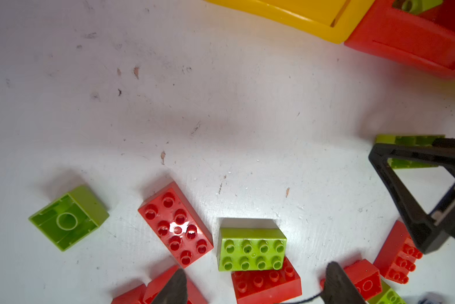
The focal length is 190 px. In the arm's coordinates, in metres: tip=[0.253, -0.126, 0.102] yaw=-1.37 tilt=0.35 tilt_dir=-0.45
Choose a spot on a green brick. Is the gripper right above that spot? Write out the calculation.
Green brick: at (74, 215)
Going straight down, the gripper lands at: (216, 208)
Offset right in the picture ~ -0.105 m
Offset up in the picture ~ 0.011 m (as if seen from straight overhead; perspective puts the point's pixel below the landing spot)
Picture right, in the arm's axes = (cos(yaw), sin(yaw)) = (cos(-1.37), sin(-1.37)) = (0.199, -0.980)
Picture up, in the arm's axes = (-sin(yaw), cos(yaw)) = (0.980, 0.199)
Move = offset right * picture right + offset up * picture up = -0.105 * (0.199, -0.980) + 0.011 * (0.980, 0.199) = (-0.010, 0.105) m
Target = tip + move = (0.253, -0.126) + (-0.010, 0.105) = (0.243, -0.021) m
Distance to move = sqrt((-0.010)**2 + 0.105**2) = 0.105 m
Lined up (within 0.02 m)? 0.105 >= 0.02, so no
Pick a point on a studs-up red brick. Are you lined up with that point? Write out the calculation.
Studs-up red brick: at (167, 211)
Going straight down, the gripper lands at: (216, 208)
Offset right in the picture ~ -0.041 m
Offset up in the picture ~ 0.008 m
Picture right, in the arm's axes = (cos(yaw), sin(yaw)) = (cos(-1.37), sin(-1.37)) = (0.199, -0.980)
Picture up, in the arm's axes = (-sin(yaw), cos(yaw)) = (0.980, 0.199)
Move = offset right * picture right + offset up * picture up = -0.041 * (0.199, -0.980) + 0.008 * (0.980, 0.199) = (0.000, 0.042) m
Target = tip + move = (0.253, -0.126) + (0.000, 0.042) = (0.253, -0.084) m
Distance to move = sqrt(0.000**2 + 0.042**2) = 0.042 m
Lined up (within 0.02 m)? 0.042 >= 0.02, so no
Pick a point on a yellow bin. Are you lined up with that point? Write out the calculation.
Yellow bin: at (329, 18)
Going straight down, the gripper lands at: (216, 208)
Offset right in the picture ~ 0.078 m
Offset up in the picture ~ 0.139 m
Picture right, in the arm's axes = (cos(yaw), sin(yaw)) = (cos(-1.37), sin(-1.37)) = (0.199, -0.980)
Picture up, in the arm's axes = (-sin(yaw), cos(yaw)) = (0.980, 0.199)
Move = offset right * picture right + offset up * picture up = 0.078 * (0.199, -0.980) + 0.139 * (0.980, 0.199) = (0.152, -0.049) m
Target = tip + move = (0.253, -0.126) + (0.152, -0.049) = (0.405, -0.175) m
Distance to move = sqrt(0.152**2 + (-0.049)**2) = 0.160 m
Lined up (within 0.02 m)? 0.160 >= 0.02, so no
